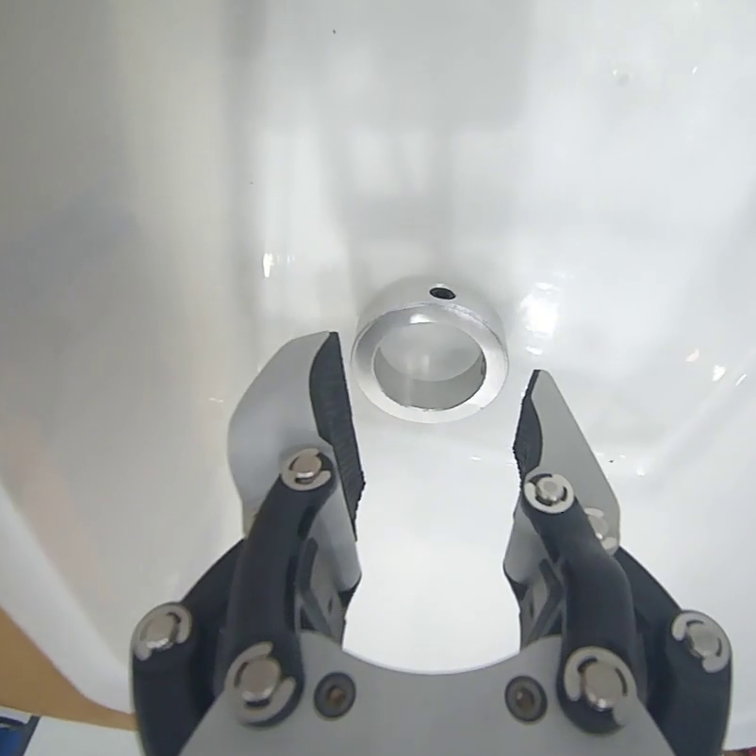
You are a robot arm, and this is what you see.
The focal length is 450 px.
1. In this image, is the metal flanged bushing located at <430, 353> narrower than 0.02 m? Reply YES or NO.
NO
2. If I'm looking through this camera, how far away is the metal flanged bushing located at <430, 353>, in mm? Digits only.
156
